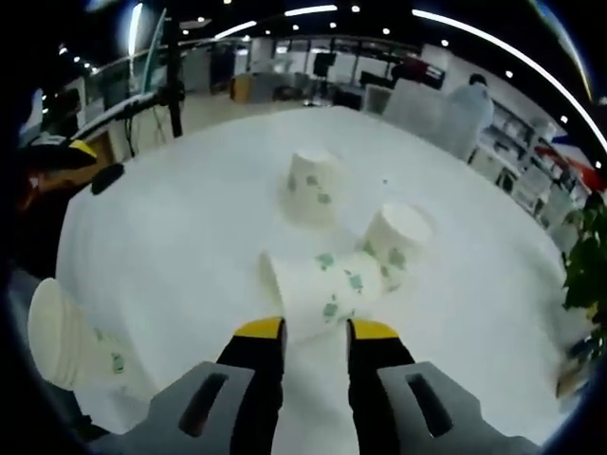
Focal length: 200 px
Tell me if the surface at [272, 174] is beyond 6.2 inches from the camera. yes
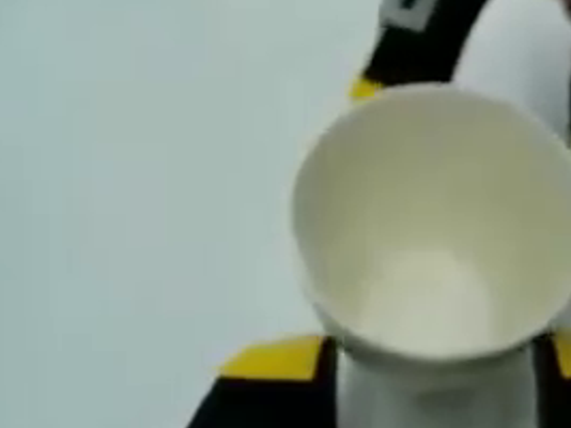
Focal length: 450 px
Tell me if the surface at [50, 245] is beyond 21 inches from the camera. no
